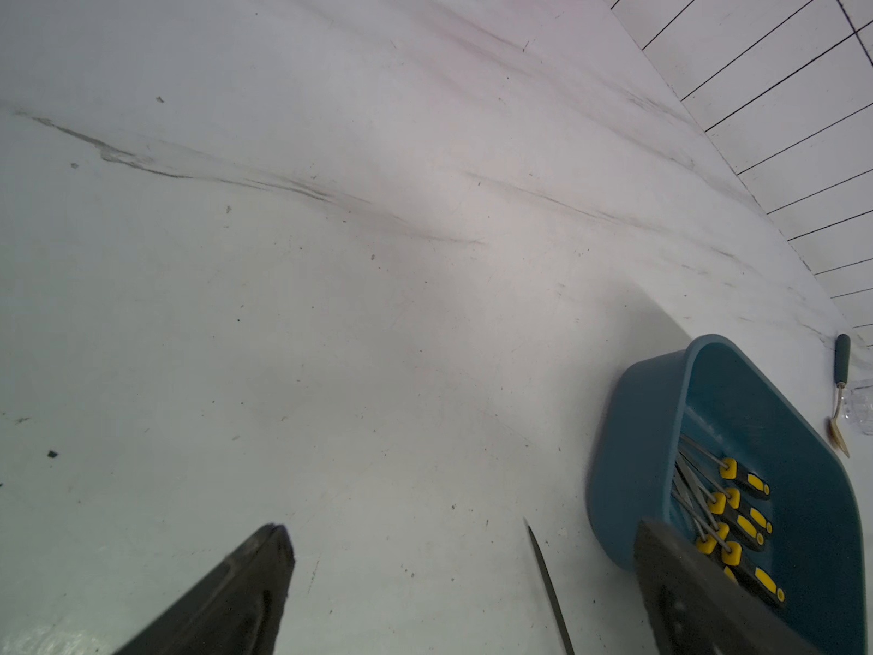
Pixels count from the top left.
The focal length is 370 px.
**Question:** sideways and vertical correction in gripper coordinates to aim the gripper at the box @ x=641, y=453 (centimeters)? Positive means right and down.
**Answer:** 11.8, 7.8

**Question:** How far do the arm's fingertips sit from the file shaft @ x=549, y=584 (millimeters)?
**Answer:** 172

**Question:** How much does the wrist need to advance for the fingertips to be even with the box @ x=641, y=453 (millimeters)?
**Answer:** 106

